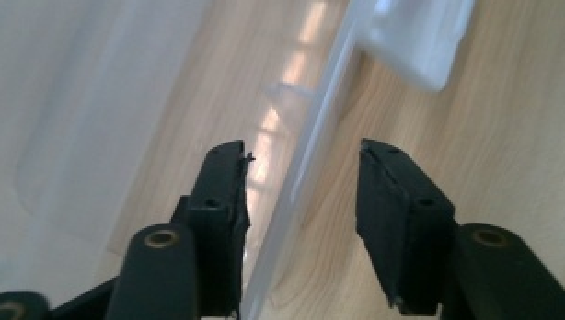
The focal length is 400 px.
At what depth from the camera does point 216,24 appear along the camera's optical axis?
0.235 m

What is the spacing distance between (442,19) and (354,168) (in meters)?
0.083

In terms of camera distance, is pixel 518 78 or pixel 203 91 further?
pixel 203 91

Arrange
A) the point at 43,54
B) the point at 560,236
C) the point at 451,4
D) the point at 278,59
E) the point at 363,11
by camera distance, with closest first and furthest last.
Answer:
the point at 363,11 → the point at 451,4 → the point at 560,236 → the point at 278,59 → the point at 43,54

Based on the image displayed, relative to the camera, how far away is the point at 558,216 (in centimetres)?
19.2

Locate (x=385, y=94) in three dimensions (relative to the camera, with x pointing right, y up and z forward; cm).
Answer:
(5.4, 3.4, 21.2)

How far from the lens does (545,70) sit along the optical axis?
0.201 metres

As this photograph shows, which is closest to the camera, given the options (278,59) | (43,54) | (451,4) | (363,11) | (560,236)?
(363,11)

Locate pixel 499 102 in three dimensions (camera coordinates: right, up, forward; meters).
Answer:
(0.107, 0.029, 0.203)

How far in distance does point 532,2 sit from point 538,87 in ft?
0.147

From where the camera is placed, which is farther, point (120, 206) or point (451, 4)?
point (120, 206)

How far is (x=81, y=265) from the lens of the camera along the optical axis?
224mm

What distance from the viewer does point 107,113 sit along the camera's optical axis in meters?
0.238

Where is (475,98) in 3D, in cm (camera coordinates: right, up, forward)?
(9.7, 3.1, 20.5)

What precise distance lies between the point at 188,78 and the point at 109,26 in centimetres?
6.7

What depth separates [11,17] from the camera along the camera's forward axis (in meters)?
0.260

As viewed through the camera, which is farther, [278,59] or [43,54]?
[43,54]

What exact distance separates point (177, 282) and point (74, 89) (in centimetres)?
22.6

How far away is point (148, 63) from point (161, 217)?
3.69 inches

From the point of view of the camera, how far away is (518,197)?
0.195 meters

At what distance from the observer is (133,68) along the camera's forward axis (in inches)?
9.41

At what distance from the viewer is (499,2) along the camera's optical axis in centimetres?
20.9

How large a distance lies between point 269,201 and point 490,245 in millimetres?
151
